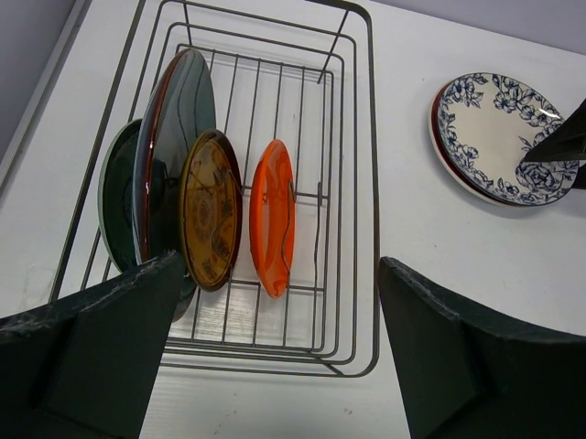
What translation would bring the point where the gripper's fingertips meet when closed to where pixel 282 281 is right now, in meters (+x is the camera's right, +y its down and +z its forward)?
(-0.004, 0.041, 0.209)

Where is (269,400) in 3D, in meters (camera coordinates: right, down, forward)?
(-0.023, 0.177, 0.357)

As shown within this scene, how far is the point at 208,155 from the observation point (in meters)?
0.32

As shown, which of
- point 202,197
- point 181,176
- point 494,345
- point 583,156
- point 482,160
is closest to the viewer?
point 494,345

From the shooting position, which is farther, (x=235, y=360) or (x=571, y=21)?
(x=571, y=21)

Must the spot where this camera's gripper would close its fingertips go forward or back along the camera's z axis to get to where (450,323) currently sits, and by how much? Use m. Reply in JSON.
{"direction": "back", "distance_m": 0.069}

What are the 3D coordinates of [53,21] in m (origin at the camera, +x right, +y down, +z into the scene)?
(-0.312, -0.263, 0.464)

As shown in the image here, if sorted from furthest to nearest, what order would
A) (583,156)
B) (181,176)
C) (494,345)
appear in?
(583,156) > (181,176) > (494,345)

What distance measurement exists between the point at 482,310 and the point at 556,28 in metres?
0.76

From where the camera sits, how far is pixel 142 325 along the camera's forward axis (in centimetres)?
11.2

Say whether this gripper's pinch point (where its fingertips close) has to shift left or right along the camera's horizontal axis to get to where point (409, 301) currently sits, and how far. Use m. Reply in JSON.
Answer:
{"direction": "right", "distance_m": 0.041}

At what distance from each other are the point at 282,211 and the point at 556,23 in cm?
62.2

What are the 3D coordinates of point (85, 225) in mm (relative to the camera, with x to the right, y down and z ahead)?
(-222, 3, 383)

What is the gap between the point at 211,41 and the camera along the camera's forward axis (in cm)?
49.5

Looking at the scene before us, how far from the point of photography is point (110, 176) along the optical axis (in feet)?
0.92

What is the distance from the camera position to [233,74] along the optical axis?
0.48 m

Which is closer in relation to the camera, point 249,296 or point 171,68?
point 171,68

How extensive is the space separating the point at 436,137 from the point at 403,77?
122 millimetres

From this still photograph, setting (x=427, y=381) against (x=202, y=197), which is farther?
(x=202, y=197)

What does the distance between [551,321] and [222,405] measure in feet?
1.33

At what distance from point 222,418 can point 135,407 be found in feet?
0.89

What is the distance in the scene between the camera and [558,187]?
0.48 metres

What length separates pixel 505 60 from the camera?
23.37 inches

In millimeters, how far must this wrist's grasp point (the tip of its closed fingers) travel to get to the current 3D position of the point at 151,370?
61

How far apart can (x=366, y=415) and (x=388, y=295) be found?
29.6 cm

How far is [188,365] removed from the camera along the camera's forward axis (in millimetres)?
355

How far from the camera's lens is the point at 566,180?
1.584 ft
